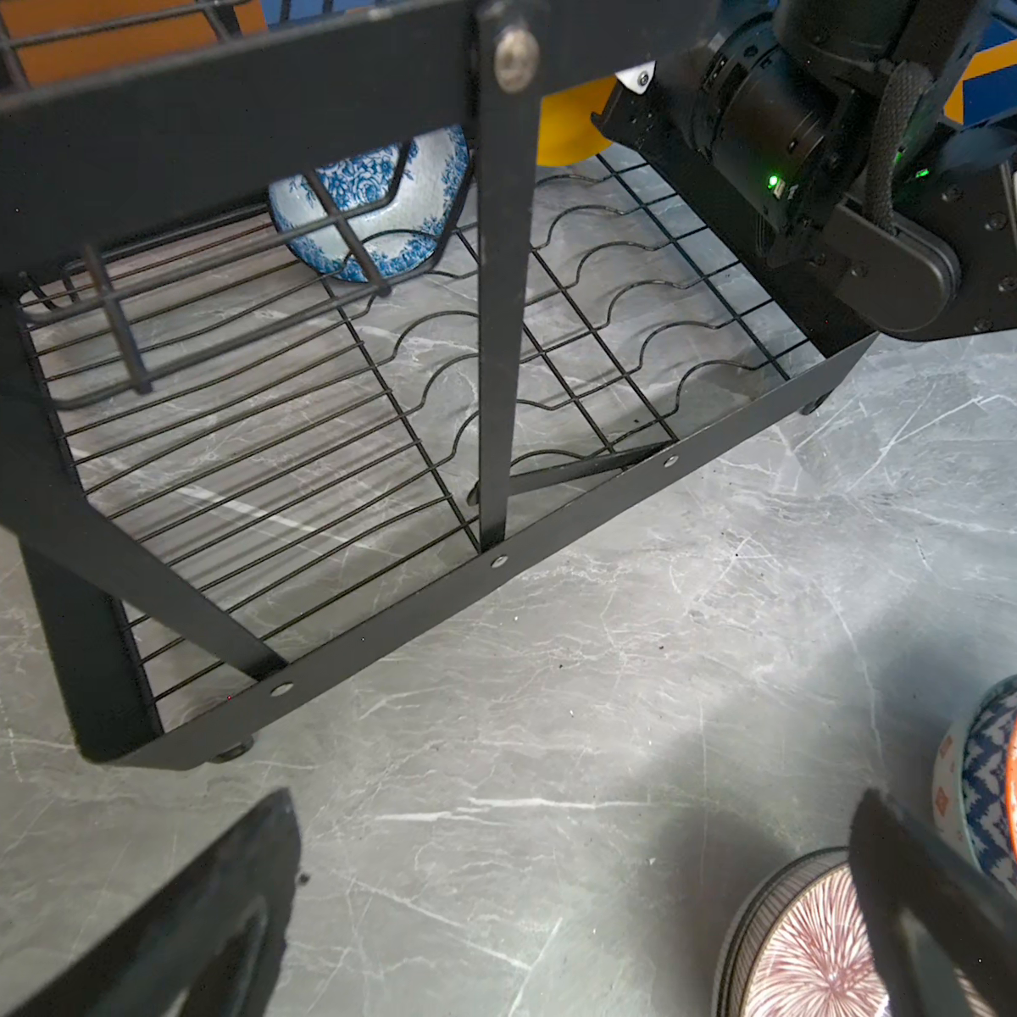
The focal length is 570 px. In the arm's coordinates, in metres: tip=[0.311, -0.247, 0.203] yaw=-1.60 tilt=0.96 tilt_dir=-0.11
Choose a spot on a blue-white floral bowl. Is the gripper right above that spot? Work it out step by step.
Blue-white floral bowl: pixel (398, 230)
Where the gripper would land: (523, 822)
Error right in the image ≈ -0.092 m
Error up in the image ≈ 0.314 m
Image right, in the arm's axes = (cos(yaw), sin(yaw)) = (cos(-1.60), sin(-1.60)) = (-0.029, -1.000)
Image up, in the arm's axes = (-sin(yaw), cos(yaw)) = (1.000, -0.029)
Move = error right × image right + error up × image up = -0.092 × (-0.029, -1.000) + 0.314 × (1.000, -0.029) = (0.317, 0.083) m
Target = tip + move = (0.311, -0.247) + (0.317, 0.083) = (0.628, -0.164) m
Length of the move = √(0.317² + 0.083²) = 0.328 m
Lined up (within 0.02 m)? 0.328 ≥ 0.02, so no
